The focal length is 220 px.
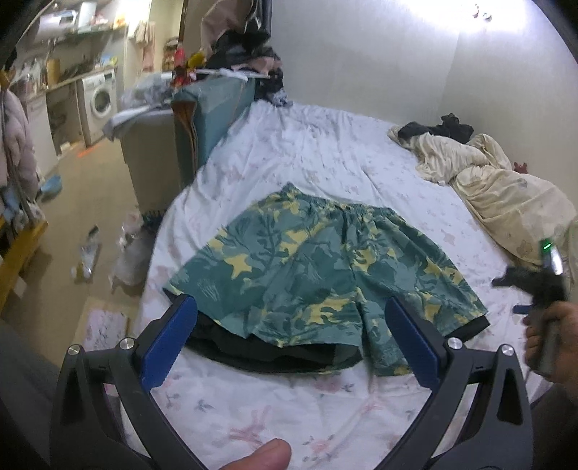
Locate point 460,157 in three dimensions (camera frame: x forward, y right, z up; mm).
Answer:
(761, 787, 348)

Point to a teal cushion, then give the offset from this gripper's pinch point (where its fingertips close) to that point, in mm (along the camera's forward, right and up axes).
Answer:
(213,116), offset (361, -195, 332)

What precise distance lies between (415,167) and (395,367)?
886mm

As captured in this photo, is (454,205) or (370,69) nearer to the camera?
(454,205)

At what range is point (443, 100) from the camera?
1293 mm

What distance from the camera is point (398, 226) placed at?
0.487 meters

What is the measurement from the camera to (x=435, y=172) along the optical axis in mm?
794

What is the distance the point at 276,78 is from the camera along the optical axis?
111.1cm

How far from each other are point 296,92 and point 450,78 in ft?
4.301

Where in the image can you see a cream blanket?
[499, 192]

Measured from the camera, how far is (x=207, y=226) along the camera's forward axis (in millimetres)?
392

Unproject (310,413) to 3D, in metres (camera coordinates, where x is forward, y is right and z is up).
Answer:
(0.203, 0.024, -0.219)

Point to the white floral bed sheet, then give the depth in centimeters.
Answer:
(296,152), 68.7 centimeters

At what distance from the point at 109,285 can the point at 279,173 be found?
2.723ft

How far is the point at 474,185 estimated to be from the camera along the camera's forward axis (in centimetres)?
66.4

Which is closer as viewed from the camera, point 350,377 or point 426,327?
point 426,327

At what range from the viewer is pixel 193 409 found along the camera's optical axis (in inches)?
6.80

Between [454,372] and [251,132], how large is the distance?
81.6 cm

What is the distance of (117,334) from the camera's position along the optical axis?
45.2cm

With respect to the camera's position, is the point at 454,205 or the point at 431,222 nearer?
the point at 431,222
